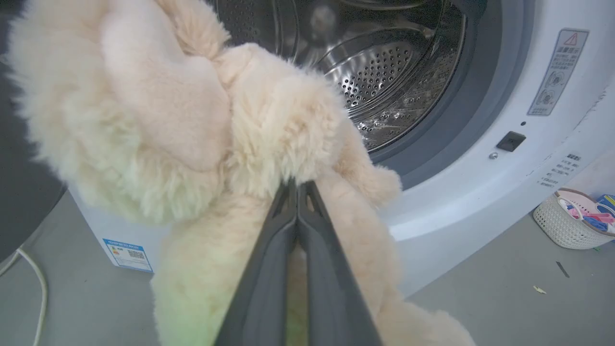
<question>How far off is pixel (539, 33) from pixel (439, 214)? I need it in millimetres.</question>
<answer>229</answer>
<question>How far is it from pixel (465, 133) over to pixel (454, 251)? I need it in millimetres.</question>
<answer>215</answer>
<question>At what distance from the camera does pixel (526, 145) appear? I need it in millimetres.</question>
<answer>252</answer>
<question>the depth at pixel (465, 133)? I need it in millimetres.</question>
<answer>247</answer>
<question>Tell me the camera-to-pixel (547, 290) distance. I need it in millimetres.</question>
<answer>730</answer>
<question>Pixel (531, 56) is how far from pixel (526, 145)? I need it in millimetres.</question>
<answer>106</answer>
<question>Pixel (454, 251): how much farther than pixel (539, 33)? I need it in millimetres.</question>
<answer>179</answer>
